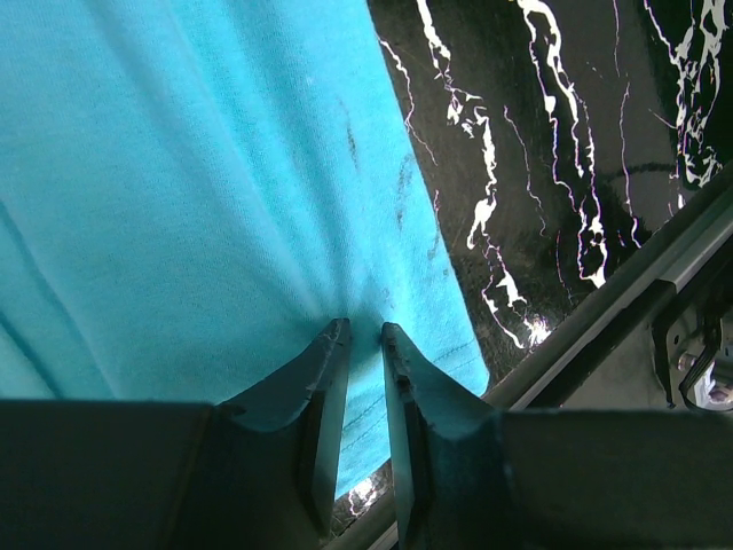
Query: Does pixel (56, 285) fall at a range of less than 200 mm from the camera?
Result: Yes.
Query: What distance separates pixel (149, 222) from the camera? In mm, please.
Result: Around 114 mm.
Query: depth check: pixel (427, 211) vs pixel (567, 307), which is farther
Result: Pixel (567, 307).
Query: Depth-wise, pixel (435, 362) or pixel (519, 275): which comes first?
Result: Pixel (435, 362).
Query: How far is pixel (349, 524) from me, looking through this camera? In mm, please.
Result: Around 175 mm.
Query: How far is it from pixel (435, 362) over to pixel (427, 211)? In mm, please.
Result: Around 57 mm.
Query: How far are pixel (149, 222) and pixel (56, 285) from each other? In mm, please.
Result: Around 26 mm.
